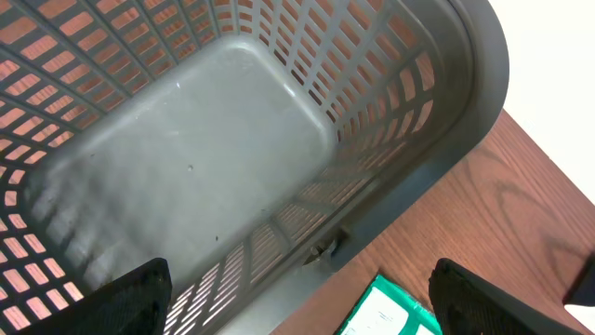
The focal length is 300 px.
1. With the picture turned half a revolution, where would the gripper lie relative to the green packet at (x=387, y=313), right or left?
right
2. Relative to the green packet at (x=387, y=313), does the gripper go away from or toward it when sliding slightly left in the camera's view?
away from
